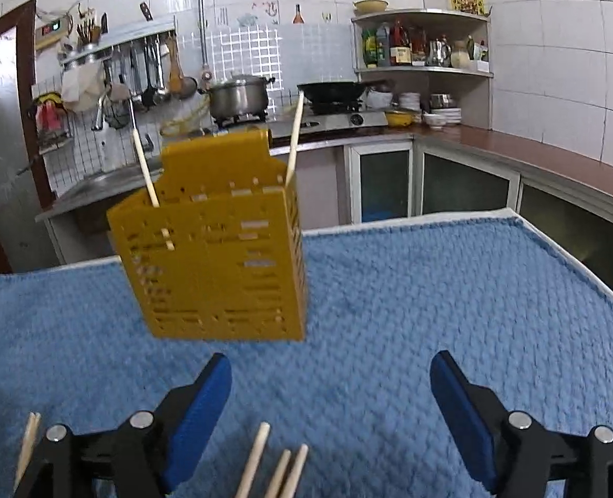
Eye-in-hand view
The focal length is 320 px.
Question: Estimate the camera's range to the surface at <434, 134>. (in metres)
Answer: 1.216 m.

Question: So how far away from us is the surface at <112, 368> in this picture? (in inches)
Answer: 9.7 in.

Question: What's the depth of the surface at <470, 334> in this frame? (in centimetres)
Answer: 24.5 cm.

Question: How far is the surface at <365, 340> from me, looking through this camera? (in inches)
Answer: 10.2 in.

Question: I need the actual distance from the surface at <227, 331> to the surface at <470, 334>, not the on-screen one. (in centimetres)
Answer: 21.0 cm.

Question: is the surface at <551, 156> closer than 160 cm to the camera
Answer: Yes.

